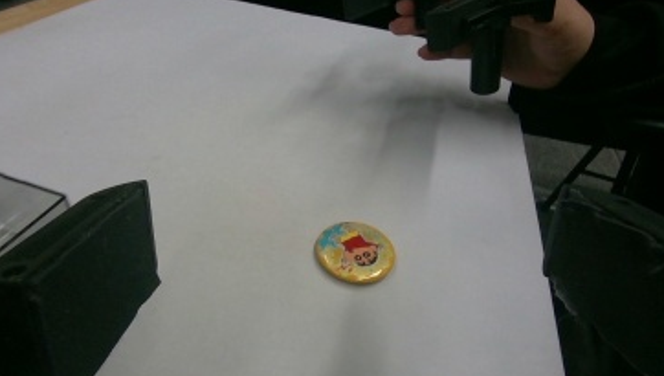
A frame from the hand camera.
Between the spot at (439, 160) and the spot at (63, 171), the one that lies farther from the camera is the spot at (439, 160).
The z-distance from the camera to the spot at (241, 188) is 10.0 inches.
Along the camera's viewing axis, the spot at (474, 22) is 8.9 inches out.
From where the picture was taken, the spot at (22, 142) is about 10.2 inches away.
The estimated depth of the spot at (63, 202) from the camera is 6.6 inches.
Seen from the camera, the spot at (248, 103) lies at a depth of 13.1 inches.
